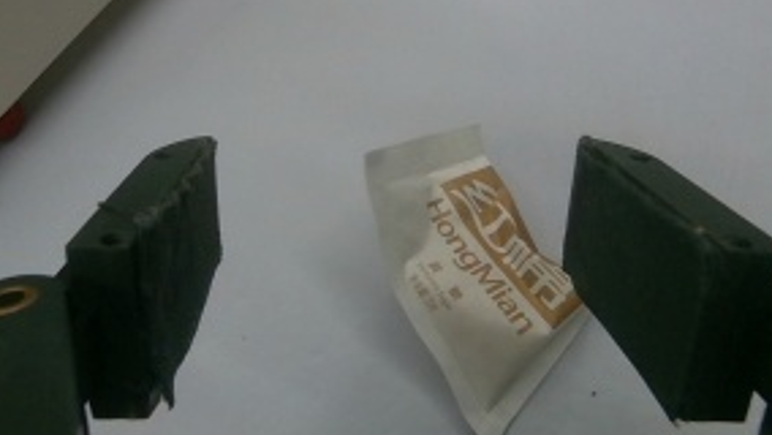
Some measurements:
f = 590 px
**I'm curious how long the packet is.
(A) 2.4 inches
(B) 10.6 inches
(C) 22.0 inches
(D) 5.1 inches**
A

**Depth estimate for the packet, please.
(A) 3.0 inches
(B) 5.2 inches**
B

